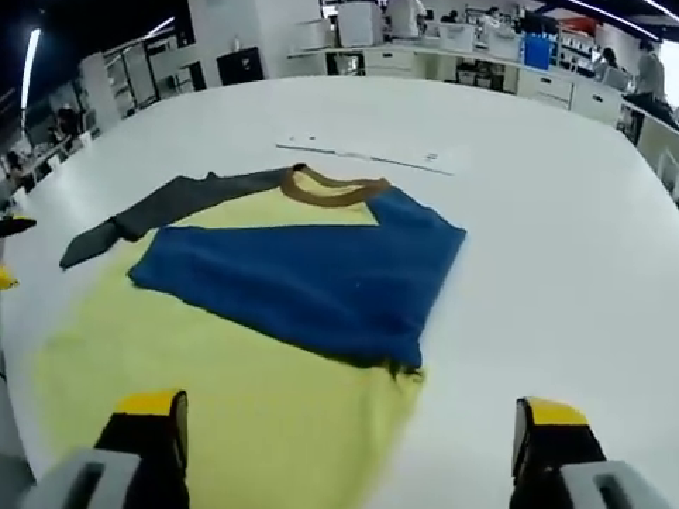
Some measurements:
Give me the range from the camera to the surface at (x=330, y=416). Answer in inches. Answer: 6.3
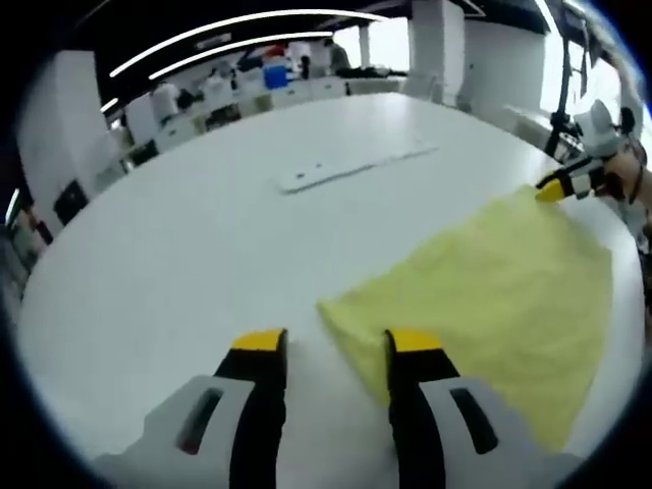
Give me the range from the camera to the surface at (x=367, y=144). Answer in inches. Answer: 13.6
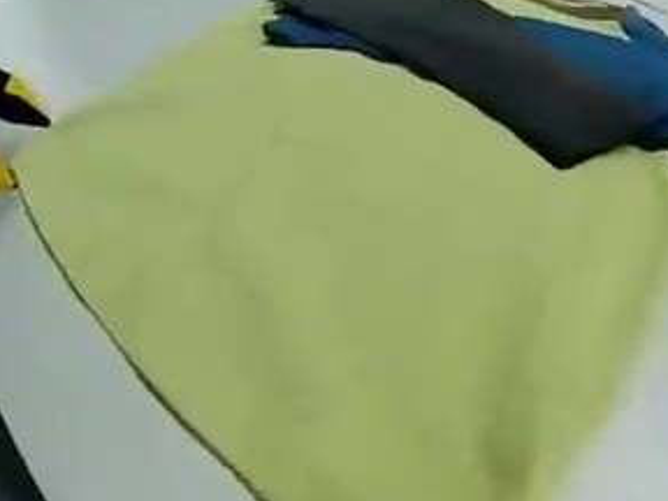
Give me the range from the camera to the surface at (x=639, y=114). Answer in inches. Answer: 8.6
